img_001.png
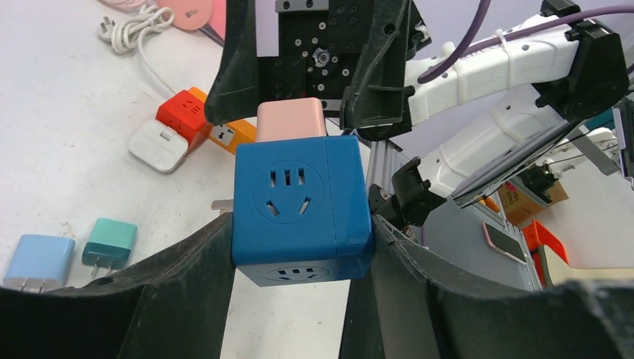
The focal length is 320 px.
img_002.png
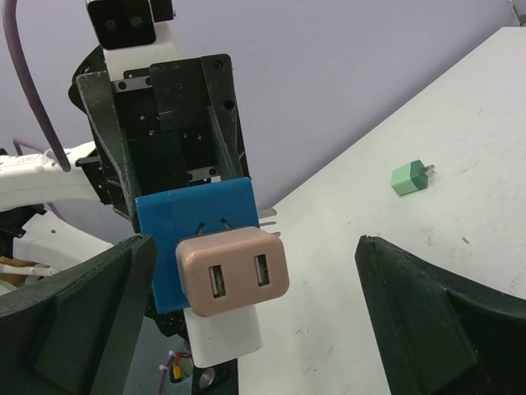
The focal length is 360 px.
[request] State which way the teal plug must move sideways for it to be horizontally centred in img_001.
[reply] Right.
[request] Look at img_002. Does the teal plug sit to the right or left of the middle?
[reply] Right.
